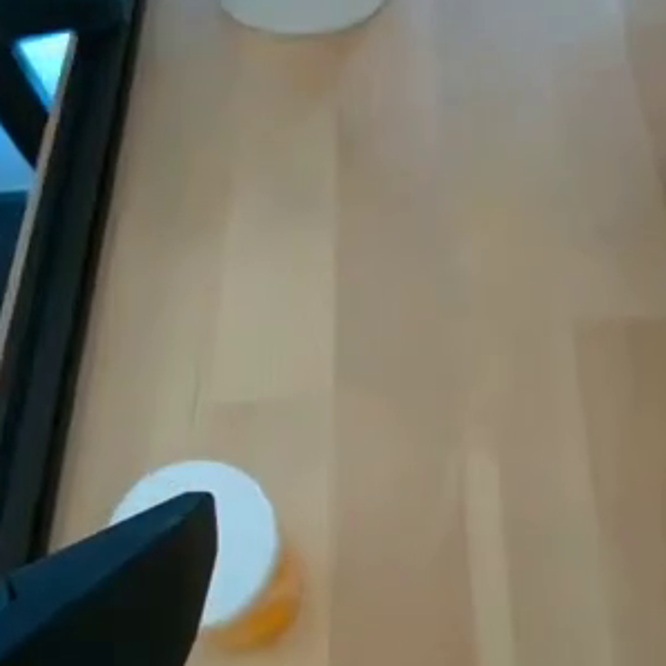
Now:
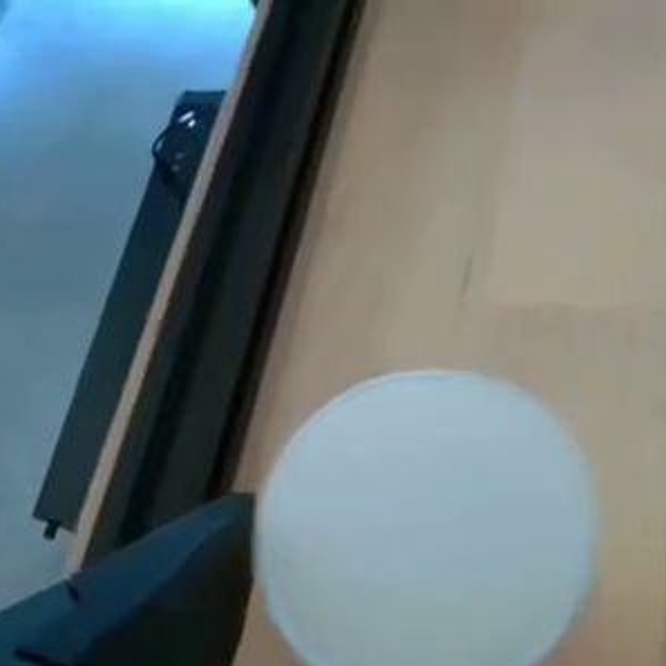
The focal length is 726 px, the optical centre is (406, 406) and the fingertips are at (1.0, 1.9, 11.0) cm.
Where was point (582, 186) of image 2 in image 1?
[270, 314]
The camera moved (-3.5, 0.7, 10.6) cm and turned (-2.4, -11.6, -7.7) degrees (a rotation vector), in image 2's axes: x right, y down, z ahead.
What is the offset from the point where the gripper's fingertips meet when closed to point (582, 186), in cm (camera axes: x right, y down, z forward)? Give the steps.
Same point in image 1: (270, 314)
Lens distortion: small
With the camera's turn undone = (270, 314) rotated by (2.4, 11.6, 7.7) degrees = (433, 277)
Shift in x = 433 - 582 = -149 px
Pixels from centre = 433 - 406 = 27 px
Depth = (focal length * move right - pixels from centre * move ahead) / shift = (726 * (-3.5) - 27 * 10.6) / (-149) = (-2541 - 286.2) / (-149) = -2827.2 / (-149) = 19.0 cm
Right of the camera = (x - centre x) * depth / focal length = (582 - 406) * 19.0 / 726 = 4.6 cm
Down from the camera = (y - centre y) * depth / focal length = (186 - 406) * 19.0 / 726 = -5.8 cm
Offset = (right, down, depth) - fingertips = (4.6, -5.8, 19.0) - (1.0, 1.9, 11.0) = (3.6, -7.7, 8.0) cm
Between the fingers? no
